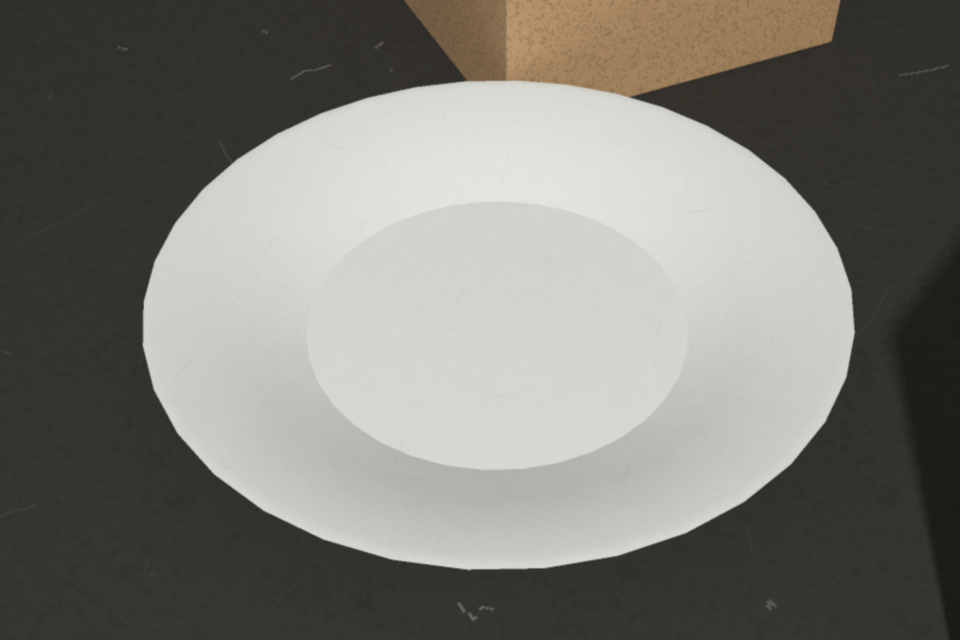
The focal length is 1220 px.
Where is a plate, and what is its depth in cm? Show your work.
Position in the image: (498, 325)
Opposite edges: (144, 325), (853, 325)
Apparent size = 853 - 144 = 709 px
Physical size ≈ 16.2 cm
Distance from the camera = focal length · physical size / apparent size = 1220 · 16.2 / 709 = 27.9 cm
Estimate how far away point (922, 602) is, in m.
0.25
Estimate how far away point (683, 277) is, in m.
0.31
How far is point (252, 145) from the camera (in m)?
0.36
